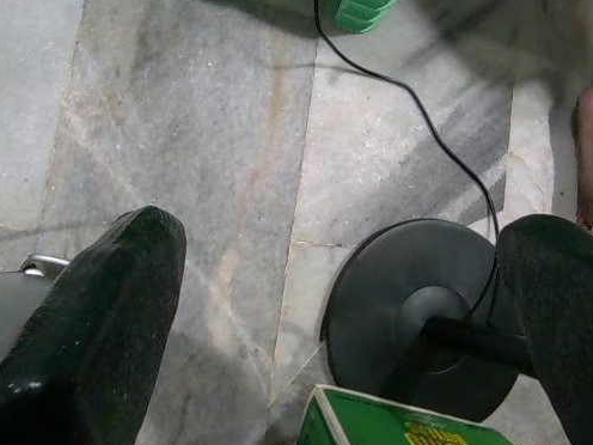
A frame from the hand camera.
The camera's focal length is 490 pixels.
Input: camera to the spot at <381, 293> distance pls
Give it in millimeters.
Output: 664 mm
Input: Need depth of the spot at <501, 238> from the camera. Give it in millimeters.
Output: 102 mm
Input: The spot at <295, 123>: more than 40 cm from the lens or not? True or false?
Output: true
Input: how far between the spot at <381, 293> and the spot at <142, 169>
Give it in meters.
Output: 0.359 m
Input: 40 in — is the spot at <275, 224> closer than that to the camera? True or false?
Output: true
